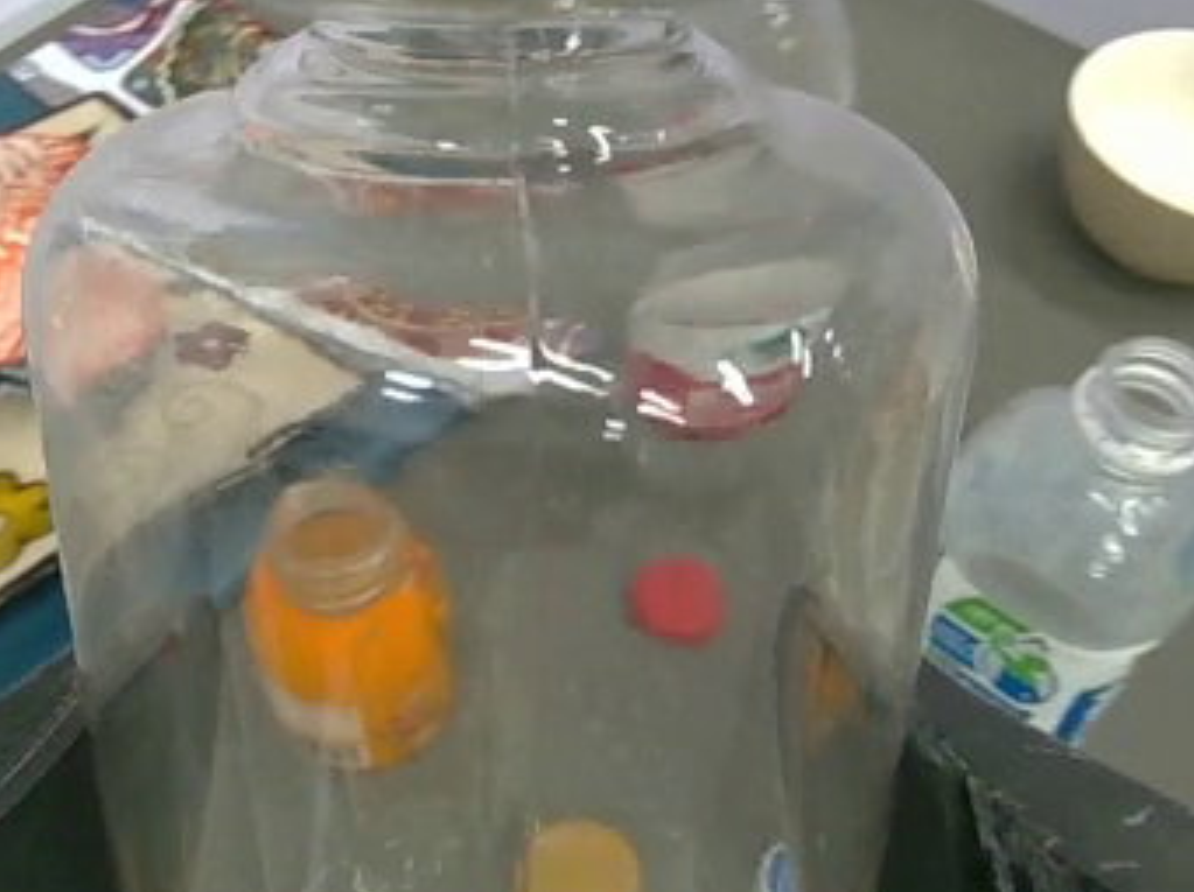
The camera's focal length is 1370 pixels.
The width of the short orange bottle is 12 mm.
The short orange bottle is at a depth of 76 mm.
